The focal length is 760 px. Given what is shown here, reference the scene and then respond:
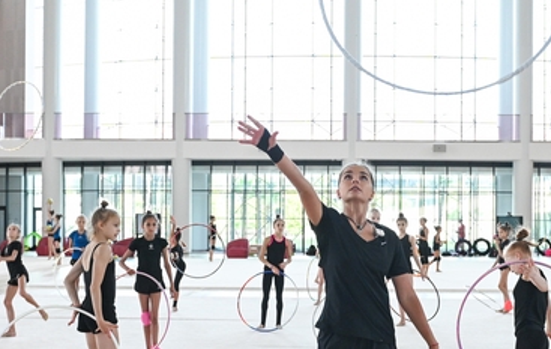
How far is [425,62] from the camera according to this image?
4391cm

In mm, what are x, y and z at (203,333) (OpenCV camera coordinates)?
(-1256, 2800, 13460)

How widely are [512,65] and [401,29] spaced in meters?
7.35

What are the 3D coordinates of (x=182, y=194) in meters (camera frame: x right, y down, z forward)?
(-4.50, 1.03, 37.90)

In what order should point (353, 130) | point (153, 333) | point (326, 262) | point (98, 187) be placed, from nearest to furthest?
point (326, 262)
point (153, 333)
point (353, 130)
point (98, 187)

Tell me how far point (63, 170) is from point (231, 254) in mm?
10944

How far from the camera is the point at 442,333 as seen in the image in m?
13.1

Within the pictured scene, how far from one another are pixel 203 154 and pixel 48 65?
8.79m

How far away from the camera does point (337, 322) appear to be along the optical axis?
4163 mm

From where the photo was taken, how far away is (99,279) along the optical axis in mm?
7000

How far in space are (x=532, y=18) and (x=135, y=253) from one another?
2913 cm

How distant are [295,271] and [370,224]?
83.4 ft

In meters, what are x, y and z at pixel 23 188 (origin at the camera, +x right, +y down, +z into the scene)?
(-14.25, 0.88, 45.03)

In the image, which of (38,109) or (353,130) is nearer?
(353,130)

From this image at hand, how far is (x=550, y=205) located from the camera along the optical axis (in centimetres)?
4155

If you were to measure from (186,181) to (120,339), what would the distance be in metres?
25.4

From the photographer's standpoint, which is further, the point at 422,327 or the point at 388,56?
the point at 388,56

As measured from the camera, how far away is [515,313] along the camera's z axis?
6.41m

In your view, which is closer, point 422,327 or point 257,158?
point 422,327

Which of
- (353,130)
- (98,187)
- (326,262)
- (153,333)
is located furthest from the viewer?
(98,187)

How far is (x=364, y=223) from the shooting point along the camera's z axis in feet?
14.3

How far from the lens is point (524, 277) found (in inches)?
246

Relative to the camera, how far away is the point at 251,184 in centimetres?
4262
